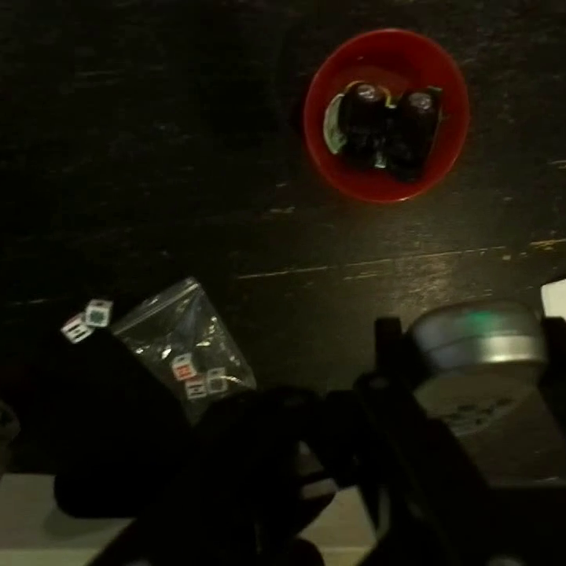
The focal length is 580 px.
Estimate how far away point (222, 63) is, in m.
0.422
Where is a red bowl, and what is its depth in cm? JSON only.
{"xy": [390, 57], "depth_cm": 41.5}
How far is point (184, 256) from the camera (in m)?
0.470
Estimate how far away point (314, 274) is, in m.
0.496
